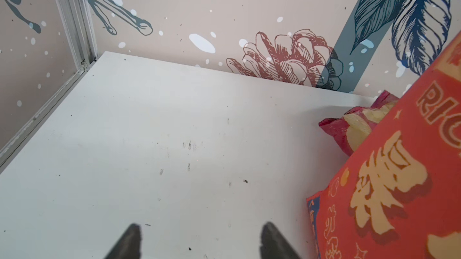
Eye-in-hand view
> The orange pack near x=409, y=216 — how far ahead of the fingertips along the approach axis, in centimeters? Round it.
3 centimeters in the pointing direction.
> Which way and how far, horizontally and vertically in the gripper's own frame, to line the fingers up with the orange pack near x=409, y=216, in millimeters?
It's 131 millimeters to the right and 28 millimeters down in the gripper's frame.
